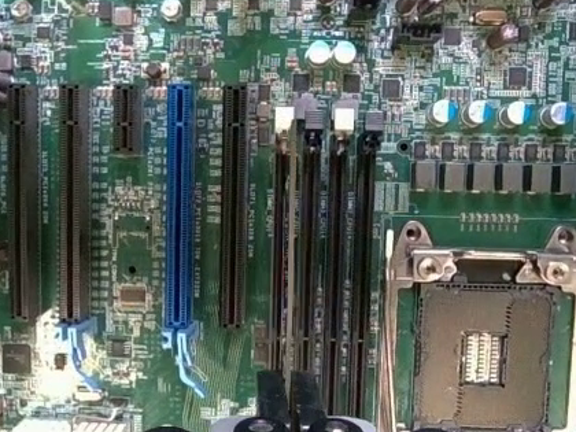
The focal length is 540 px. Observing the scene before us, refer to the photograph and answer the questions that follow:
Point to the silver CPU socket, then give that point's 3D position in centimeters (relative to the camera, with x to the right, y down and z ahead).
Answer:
(483,339), at (7.3, 4.7, 20.8)

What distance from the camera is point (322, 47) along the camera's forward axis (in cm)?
19.7

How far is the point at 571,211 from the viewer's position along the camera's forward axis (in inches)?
8.21

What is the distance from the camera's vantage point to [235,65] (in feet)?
0.664

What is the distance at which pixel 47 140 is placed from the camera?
201mm

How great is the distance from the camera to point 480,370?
0.683 ft

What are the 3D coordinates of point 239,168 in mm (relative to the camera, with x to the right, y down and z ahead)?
(-18, -17, 195)

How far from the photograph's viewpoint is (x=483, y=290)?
0.206 m

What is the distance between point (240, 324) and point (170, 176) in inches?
2.37

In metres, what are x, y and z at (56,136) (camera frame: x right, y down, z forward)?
(-0.089, -0.031, 0.201)

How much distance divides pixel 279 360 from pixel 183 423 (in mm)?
46

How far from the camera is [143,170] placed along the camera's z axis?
20.3cm

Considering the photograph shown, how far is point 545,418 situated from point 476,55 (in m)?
0.139

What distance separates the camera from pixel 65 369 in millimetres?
205
